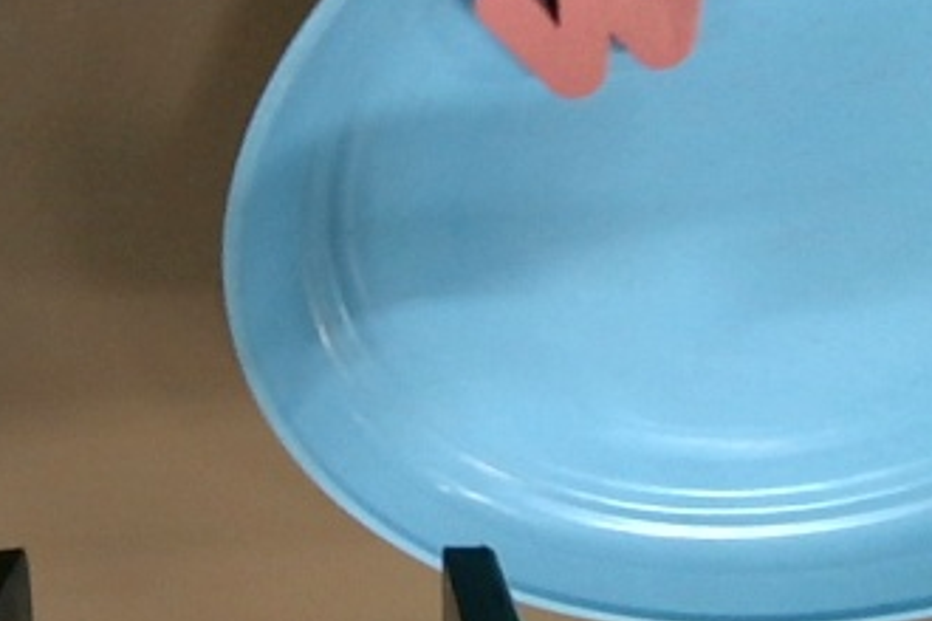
lateral and vertical end effector move to the light blue plate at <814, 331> - Right: 111 millimetres and up: 27 millimetres.
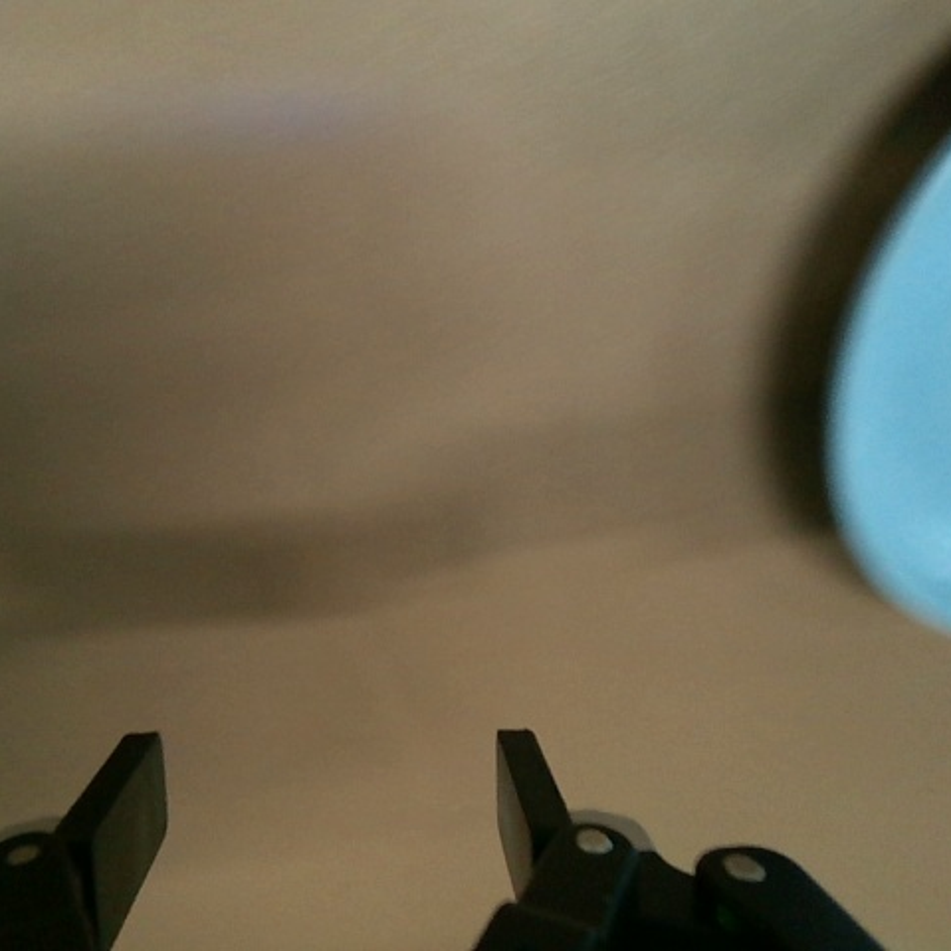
lateral and vertical end effector move to the blue plate at <930, 419> - Right: 168 millimetres and up: 70 millimetres.
